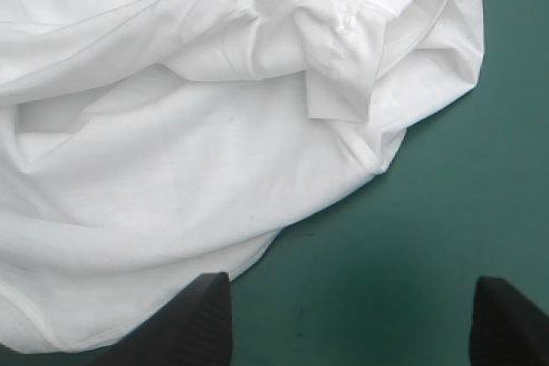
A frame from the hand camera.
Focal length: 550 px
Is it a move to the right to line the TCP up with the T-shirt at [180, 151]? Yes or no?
no
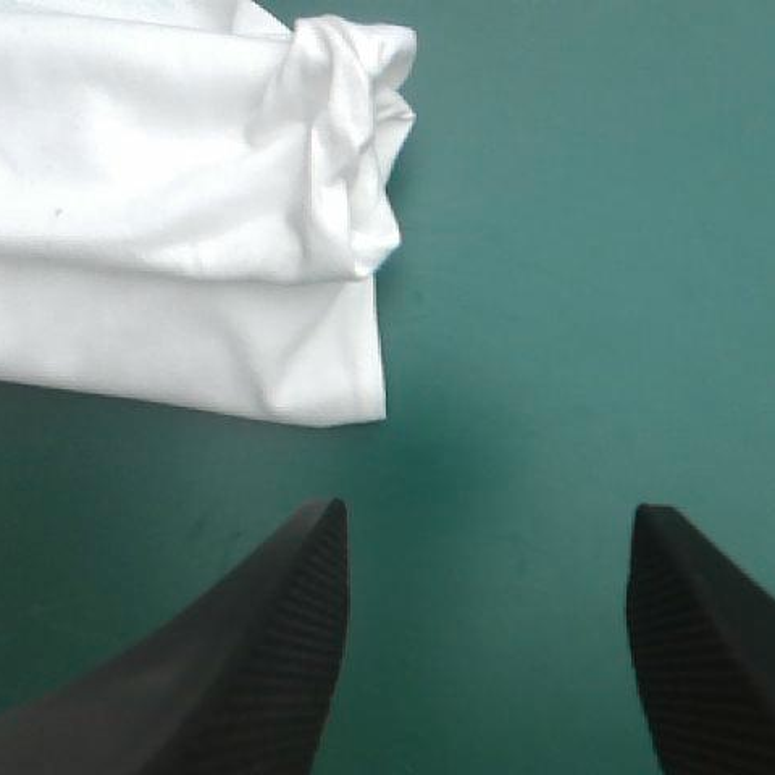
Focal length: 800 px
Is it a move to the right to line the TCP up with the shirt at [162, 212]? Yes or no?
no
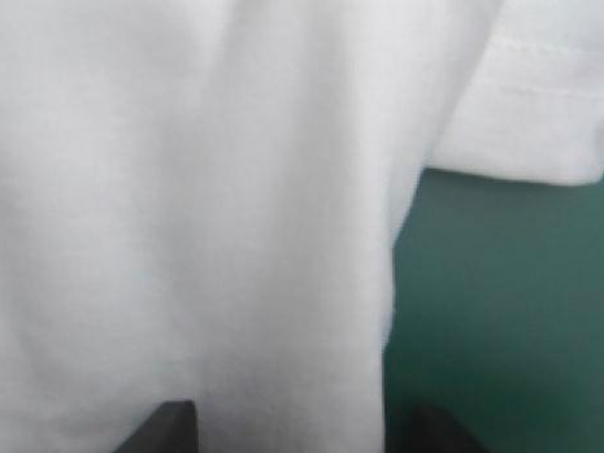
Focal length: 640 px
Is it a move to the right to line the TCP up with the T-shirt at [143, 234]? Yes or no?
no
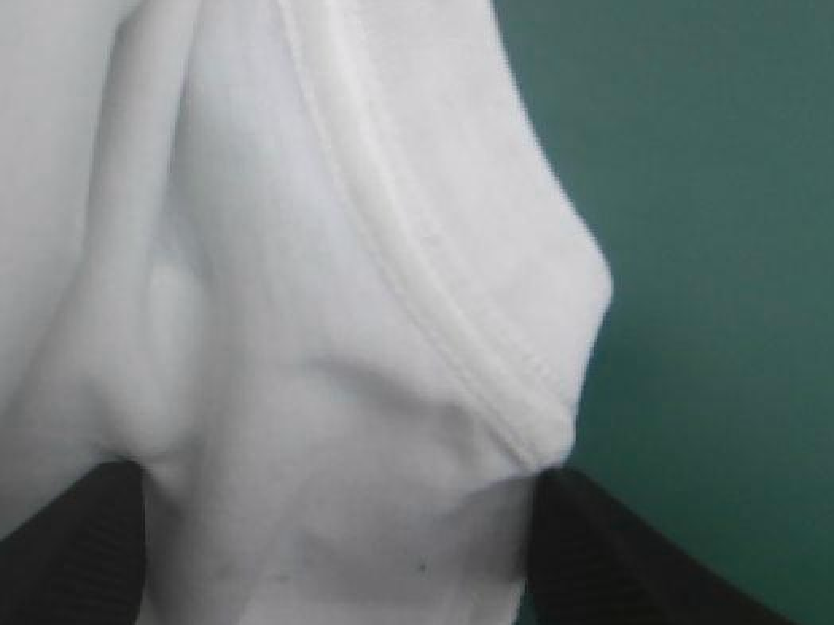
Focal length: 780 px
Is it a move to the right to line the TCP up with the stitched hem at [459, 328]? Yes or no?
yes
